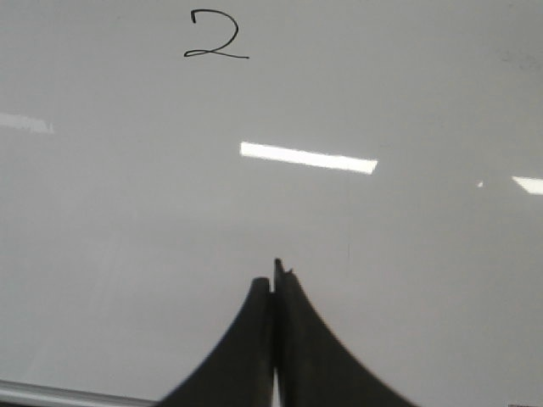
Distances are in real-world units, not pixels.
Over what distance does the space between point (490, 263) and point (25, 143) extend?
41.6 cm

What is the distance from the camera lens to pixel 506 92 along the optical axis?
0.359 metres

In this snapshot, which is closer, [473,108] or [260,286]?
[260,286]

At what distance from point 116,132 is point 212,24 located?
12.5 centimetres

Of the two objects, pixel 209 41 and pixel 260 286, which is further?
pixel 209 41

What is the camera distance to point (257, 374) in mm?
69

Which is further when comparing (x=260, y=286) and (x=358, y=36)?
(x=358, y=36)

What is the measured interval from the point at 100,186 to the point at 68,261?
7.1cm

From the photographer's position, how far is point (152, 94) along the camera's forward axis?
36.2cm

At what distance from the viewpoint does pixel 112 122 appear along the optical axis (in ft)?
1.193

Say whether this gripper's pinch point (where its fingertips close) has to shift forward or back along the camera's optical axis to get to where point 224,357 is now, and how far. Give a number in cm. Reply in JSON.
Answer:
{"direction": "back", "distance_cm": 4.1}

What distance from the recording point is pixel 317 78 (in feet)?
1.185

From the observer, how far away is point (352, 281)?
0.367 meters

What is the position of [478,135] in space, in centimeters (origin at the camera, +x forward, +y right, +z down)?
(36.1, 17.9, -5.0)

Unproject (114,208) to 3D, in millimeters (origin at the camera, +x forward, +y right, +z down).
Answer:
(366, -134, 12)

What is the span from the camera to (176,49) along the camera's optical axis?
1.185 feet

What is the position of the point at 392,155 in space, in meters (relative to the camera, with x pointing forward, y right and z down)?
(0.363, 0.107, -0.033)

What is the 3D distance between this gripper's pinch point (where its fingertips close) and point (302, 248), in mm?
252

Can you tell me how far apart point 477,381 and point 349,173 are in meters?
0.214

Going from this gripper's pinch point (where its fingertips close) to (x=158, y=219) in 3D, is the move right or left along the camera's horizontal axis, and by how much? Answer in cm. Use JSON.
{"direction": "left", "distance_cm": 10.0}

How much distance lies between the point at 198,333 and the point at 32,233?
0.555 ft

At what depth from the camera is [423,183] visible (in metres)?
0.363

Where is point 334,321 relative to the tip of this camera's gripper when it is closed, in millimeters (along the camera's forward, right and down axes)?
(252, 55, 81)

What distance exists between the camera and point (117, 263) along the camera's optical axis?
0.368 m

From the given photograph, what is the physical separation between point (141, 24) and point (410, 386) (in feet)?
1.285
